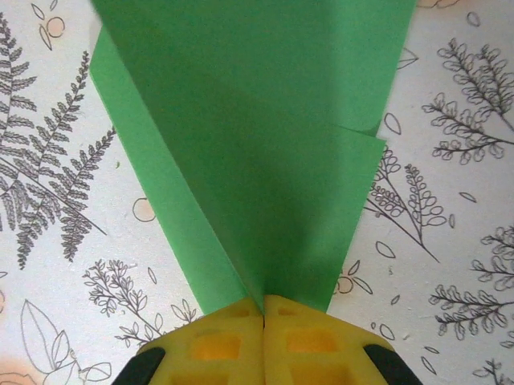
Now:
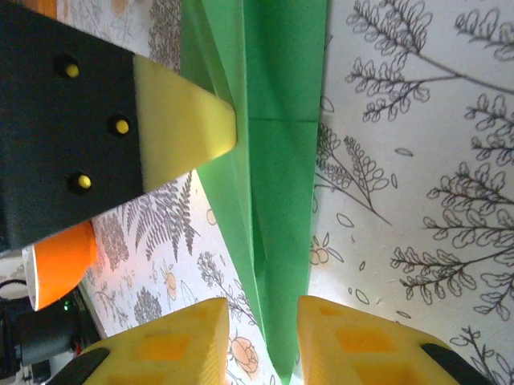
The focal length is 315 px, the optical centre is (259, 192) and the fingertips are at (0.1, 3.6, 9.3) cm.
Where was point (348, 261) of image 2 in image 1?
[379, 294]
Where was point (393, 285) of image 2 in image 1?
[426, 321]
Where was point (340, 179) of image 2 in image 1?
[391, 206]
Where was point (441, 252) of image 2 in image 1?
[482, 293]
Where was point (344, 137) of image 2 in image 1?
[406, 164]
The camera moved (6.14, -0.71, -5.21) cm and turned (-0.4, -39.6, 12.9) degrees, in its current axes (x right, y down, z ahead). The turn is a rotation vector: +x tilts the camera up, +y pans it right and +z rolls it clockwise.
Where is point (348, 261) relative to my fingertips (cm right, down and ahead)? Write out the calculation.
In image 1: (379, 294)
Lens distortion: small
Without the rotation = (379, 294) rotated by (0.4, 39.6, -12.9) degrees = (868, 290)
Parallax in x = 868 − 348 = 520 px
Pixels from centre = 868 − 259 = 609 px
Depth = (focal length × move right − pixels from centre × move ahead) / parallax = (315 × 6.14 − 609 × (-5.21)) / 520 = (1934.1 − (-3172.89)) / 520 = 5106.99 / 520 = 9.8 cm
Right of the camera = (x − centre x) × depth / focal length = (348 − 259) × 9.8 / 315 = 2.8 cm
Down from the camera = (y − centre y) × depth / focal length = (261 − 192) × 9.8 / 315 = 2.1 cm
From the fingertips = (right, down, depth) − fingertips = (2.8, 2.1, 9.8) − (0.1, 3.6, 9.3) = (2.7, -1.5, 0.5) cm
If I closed now, would that point be between the fingertips? maybe
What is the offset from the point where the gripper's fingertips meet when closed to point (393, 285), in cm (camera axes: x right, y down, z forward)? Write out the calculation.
In image 1: (426, 321)
Lens distortion: small
Without the rotation = (426, 321) rotated by (0.4, 39.6, -12.9) degrees = (1117, 355)
Parallax in x = 1117 − 393 = 724 px
Pixels from centre = 1117 − 259 = 858 px
Depth = (focal length × move right − pixels from centre × move ahead) / parallax = (315 × 6.14 − 858 × (-5.21)) / 724 = (1934.1 − (-4470.18)) / 724 = 6404.28 / 724 = 8.8 cm
Right of the camera = (x − centre x) × depth / focal length = (393 − 259) × 8.8 / 315 = 3.7 cm
Down from the camera = (y − centre y) × depth / focal length = (285 − 192) × 8.8 / 315 = 2.6 cm
From the fingertips = (right, down, depth) − fingertips = (3.7, 2.6, 8.8) − (0.1, 3.6, 9.3) = (3.6, -1.0, -0.5) cm
If I closed now, would that point be between the fingertips? maybe
